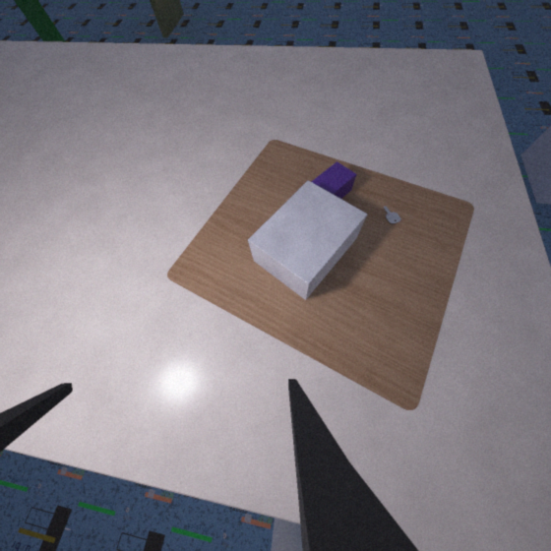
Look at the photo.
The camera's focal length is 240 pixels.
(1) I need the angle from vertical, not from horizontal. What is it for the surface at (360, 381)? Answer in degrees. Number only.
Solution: 88
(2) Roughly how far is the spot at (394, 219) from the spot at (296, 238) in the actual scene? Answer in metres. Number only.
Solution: 0.209
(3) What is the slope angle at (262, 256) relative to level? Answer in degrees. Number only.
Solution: 89
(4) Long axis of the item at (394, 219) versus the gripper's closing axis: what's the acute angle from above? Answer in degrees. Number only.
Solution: 71
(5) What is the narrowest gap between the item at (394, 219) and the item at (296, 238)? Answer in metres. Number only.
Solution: 0.071
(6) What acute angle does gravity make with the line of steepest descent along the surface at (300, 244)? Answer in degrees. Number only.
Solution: 90
